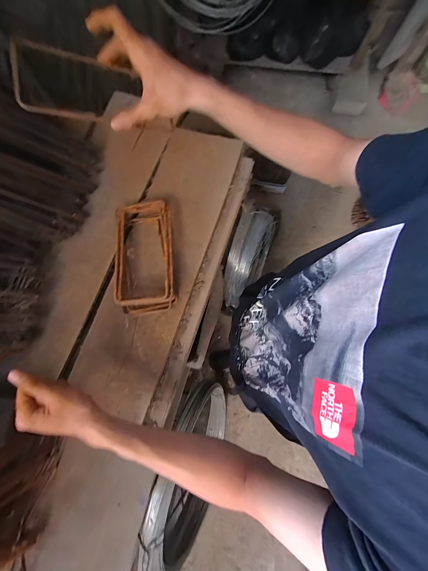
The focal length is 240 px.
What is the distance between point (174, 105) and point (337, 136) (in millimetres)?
240

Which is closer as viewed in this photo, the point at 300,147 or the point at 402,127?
the point at 300,147

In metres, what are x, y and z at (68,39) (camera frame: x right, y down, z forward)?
(-0.509, -0.862, 0.827)

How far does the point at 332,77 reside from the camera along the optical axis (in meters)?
1.67

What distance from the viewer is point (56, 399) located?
298 mm

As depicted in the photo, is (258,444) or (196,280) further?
(258,444)

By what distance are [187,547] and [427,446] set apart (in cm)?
123.5

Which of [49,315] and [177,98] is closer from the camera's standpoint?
[177,98]

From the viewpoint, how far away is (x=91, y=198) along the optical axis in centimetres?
51.3

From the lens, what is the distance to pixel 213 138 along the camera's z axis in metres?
0.52

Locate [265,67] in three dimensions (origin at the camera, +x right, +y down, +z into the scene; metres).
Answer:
(0.368, -1.543, 1.673)

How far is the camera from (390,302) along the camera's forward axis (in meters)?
0.20

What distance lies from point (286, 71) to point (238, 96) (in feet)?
6.31

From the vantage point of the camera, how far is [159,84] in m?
0.30

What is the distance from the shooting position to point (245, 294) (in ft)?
1.97

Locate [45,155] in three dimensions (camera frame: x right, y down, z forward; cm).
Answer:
(-29.1, -22.4, 40.8)

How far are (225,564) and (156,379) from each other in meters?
1.61

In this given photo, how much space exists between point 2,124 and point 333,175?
0.51m

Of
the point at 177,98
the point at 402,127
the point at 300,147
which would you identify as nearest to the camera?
the point at 177,98

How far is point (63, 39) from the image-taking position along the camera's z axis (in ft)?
2.65

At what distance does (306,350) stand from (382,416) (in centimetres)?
10.8

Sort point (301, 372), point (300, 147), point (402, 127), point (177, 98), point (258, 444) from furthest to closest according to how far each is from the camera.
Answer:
point (402, 127) > point (258, 444) > point (300, 147) > point (177, 98) > point (301, 372)

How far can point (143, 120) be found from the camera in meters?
0.32
